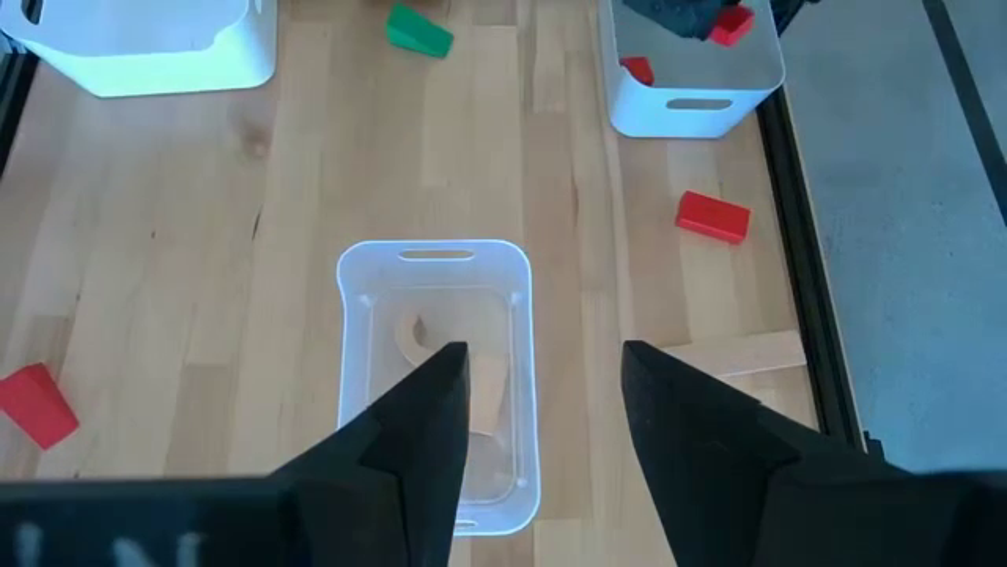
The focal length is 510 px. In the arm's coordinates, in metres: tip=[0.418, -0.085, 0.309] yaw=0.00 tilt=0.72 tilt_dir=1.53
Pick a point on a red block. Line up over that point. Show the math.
Red block: pixel (711, 218)
Where the gripper would land: (501, 445)
Error right in the image ~ 0.189 m
Error up in the image ~ 0.195 m
Image right, in the arm's axes = (cos(yaw), sin(yaw)) = (cos(0.00), sin(0.00)) = (1.000, 0.000)
Image up, in the arm's axes = (-sin(yaw), cos(yaw)) = (0.000, 1.000)
Move = error right * image right + error up * image up = 0.189 * (1.000, 0.000) + 0.195 * (0.000, 1.000) = (0.189, 0.195) m
New position = tip + move = (0.418, -0.085) + (0.189, 0.195) = (0.607, 0.110) m
Length of the move = sqrt(0.189**2 + 0.195**2) = 0.272 m
Lined up before moving (within 0.02 m)? 0.272 >= 0.02, so no
